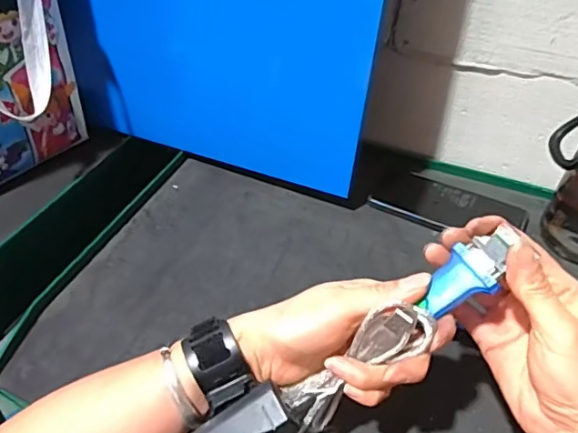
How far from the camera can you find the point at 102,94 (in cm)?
65.5

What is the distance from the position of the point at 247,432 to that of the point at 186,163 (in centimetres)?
40.0

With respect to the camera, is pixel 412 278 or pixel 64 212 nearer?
pixel 412 278

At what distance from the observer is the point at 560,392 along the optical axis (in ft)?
1.004

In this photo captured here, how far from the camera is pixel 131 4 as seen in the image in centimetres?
69.2

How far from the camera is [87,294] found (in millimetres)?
483

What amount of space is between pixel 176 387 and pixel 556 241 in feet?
1.490

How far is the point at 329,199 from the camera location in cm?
62.3

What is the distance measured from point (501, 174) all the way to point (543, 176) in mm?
44

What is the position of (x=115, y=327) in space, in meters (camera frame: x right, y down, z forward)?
(-0.159, 0.102, 0.459)

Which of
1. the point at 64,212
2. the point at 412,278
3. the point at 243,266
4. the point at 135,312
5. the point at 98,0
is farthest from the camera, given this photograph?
the point at 98,0

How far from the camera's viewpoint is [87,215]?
0.666 meters

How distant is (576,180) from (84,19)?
1.844 ft

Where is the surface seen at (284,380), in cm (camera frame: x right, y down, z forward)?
(-0.4, 11.3, 35.4)

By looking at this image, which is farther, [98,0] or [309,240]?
[98,0]

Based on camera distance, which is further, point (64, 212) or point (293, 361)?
point (64, 212)

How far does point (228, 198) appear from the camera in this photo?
610 millimetres

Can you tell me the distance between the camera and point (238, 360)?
346mm

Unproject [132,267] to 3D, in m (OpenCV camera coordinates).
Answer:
(-0.159, 0.052, 0.511)

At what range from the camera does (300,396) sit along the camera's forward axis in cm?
35.4

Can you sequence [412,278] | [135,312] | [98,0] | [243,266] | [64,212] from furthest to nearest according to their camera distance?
[98,0] > [64,212] > [243,266] > [135,312] > [412,278]

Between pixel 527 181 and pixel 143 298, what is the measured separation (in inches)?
18.25

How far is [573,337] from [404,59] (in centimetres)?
41.0
